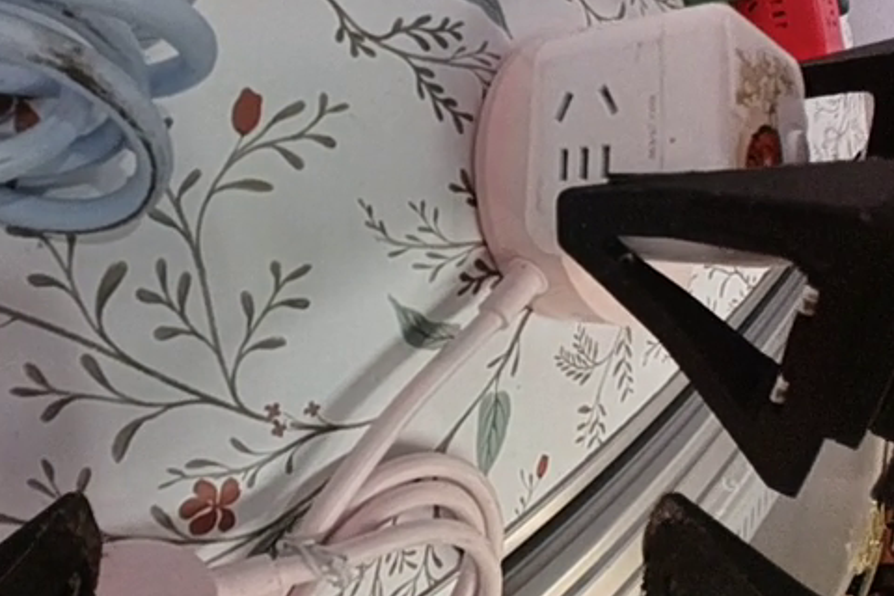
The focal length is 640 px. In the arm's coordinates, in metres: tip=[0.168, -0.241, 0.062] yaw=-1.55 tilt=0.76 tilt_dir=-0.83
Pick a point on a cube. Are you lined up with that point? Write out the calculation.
Cube: at (656, 103)
Going straight down, the gripper lands at: (223, 442)
Offset right in the image ≈ 0.073 m
Offset up in the image ≈ 0.080 m
Image right, in the arm's axes = (cos(yaw), sin(yaw)) = (cos(-1.55), sin(-1.55)) = (0.021, -1.000)
Image up, in the arm's axes = (-sin(yaw), cos(yaw)) = (1.000, 0.021)
Move = offset right · image right + offset up · image up = 0.073 · (0.021, -1.000) + 0.080 · (1.000, 0.021) = (0.082, -0.071) m
Goal = tip + move = (0.168, -0.241) + (0.082, -0.071) = (0.250, -0.312) m
Length of the move = √(0.082² + (-0.071)²) = 0.108 m
Lined up (within 0.02 m)? 0.108 ≥ 0.02, so no
